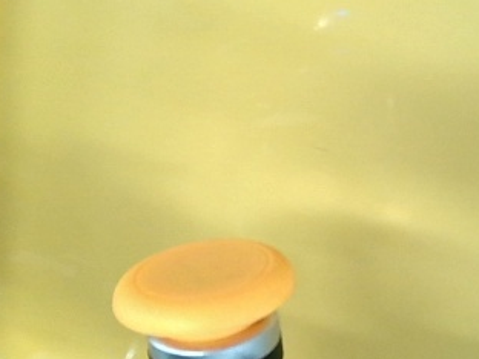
(1) Camera distance of the yellow-orange button (mm)? Tell me briefly.
Solution: 124mm or so.
(2) distance from camera to the yellow tray (mm)? Answer in a sentence.
Solution: The yellow tray sits about 186mm away.
(3) how wide would u say the yellow-orange button is
[mm] Tell me briefly.
Solution: Around 40mm, I'd say.
